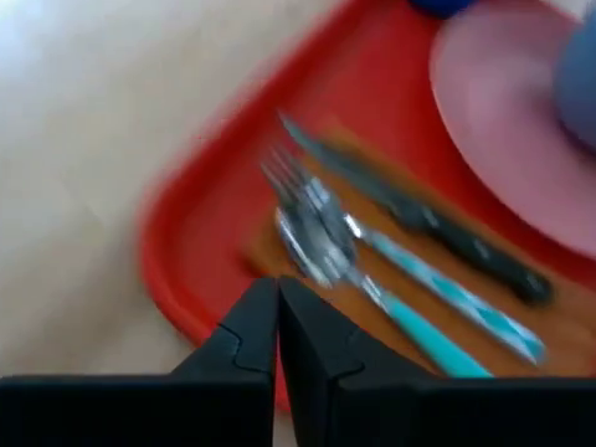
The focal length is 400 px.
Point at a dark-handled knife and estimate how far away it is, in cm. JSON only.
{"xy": [412, 212], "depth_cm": 27.8}
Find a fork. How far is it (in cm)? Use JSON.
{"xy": [512, 334], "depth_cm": 25.4}
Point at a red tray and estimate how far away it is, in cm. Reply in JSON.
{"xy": [349, 81], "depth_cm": 34.4}
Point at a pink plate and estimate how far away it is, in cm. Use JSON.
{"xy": [570, 194], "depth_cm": 32.0}
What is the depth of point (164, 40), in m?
0.329
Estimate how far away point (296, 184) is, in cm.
28.3
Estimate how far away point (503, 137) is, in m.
0.337
